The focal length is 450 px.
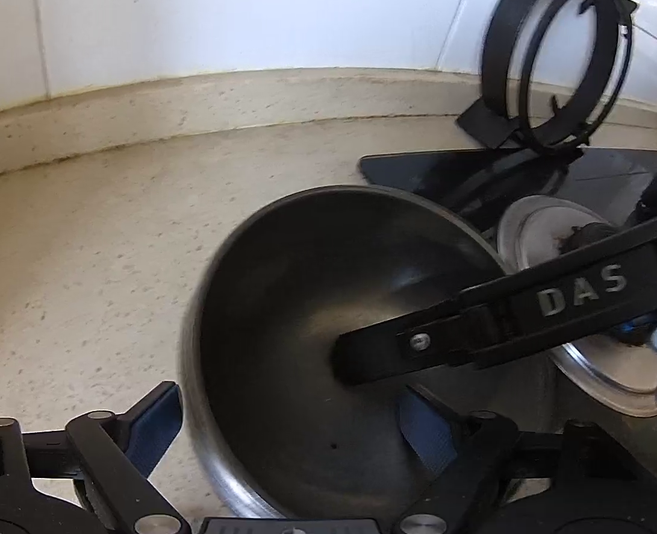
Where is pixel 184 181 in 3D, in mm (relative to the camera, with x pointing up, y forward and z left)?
(53, 263, 88)

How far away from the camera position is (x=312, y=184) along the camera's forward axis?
0.287m

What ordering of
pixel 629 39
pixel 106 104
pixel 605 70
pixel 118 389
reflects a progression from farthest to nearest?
pixel 605 70, pixel 629 39, pixel 106 104, pixel 118 389

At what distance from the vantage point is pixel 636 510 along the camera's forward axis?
5.3 centimetres

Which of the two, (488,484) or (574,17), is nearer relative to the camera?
(488,484)

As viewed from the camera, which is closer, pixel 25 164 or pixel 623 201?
pixel 25 164

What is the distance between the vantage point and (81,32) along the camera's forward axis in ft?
0.684

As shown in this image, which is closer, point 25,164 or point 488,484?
point 488,484

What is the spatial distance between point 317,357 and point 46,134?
224 mm

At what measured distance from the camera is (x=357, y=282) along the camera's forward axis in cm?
15.8

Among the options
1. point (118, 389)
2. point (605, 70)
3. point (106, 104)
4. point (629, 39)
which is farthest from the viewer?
point (605, 70)

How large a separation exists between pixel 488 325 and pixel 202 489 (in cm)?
12.7

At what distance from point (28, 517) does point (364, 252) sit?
0.127m

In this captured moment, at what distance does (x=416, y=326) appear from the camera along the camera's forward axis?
0.122m

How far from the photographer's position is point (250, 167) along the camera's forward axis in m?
0.284

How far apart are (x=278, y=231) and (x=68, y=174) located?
0.621ft

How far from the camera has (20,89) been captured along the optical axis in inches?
8.37

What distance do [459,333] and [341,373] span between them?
0.169 feet

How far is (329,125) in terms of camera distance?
1.100 ft

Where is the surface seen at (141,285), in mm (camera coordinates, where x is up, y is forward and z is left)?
(-9, 211, 93)

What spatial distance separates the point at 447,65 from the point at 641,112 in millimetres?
464

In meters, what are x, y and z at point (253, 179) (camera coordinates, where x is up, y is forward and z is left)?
(0.055, 0.278, 0.047)

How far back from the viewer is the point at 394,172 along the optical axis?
308mm
